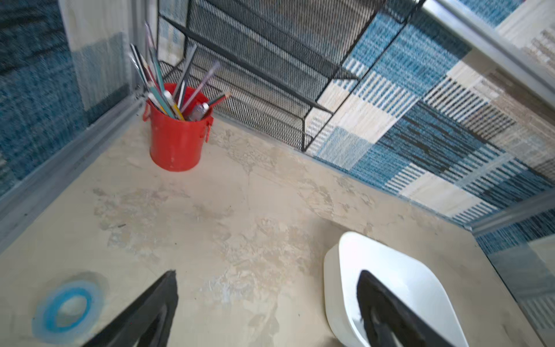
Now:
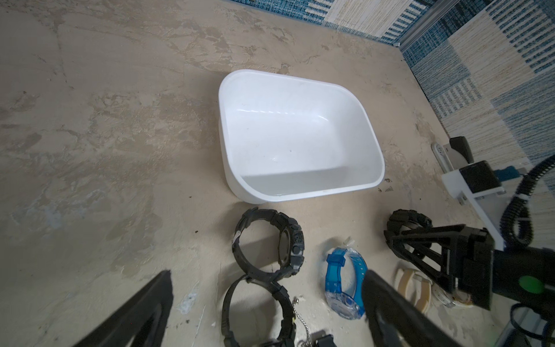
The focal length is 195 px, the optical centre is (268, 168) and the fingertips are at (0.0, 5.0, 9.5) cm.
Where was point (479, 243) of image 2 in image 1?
out of view
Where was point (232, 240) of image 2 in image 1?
out of view
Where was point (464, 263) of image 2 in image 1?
out of view
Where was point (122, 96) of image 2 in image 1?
[271, 221]
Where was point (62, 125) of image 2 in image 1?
[241, 231]
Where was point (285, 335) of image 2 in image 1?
out of view
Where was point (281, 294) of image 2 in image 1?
out of view
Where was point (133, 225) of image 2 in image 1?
[263, 322]
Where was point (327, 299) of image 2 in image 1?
out of view
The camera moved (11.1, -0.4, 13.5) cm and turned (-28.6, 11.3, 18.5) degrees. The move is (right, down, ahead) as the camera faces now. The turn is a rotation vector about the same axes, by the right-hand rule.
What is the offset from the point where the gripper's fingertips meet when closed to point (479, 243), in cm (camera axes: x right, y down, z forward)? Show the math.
Match in image 1: out of view, so can't triangulate
Depth: about 21.5 cm
Right of the camera: about 23.5 cm
Down from the camera: about 7.9 cm
From the fingertips = (right, down, depth) - fingertips = (23.5, 7.9, 21.5) - (0.0, 5.0, 9.5) = (23.5, 2.9, 12.0) cm
Would the fingertips close on that exact spot? no
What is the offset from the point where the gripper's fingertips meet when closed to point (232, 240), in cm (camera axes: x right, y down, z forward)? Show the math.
Match in image 1: out of view, so can't triangulate
Depth: about 23.0 cm
Right of the camera: about -4.2 cm
Down from the camera: about 8.0 cm
From the fingertips = (right, down, depth) - fingertips = (-4.2, 8.0, 23.0) - (0.0, 5.0, 9.5) = (-4.2, 3.0, 13.5) cm
Would the fingertips close on that exact spot? no
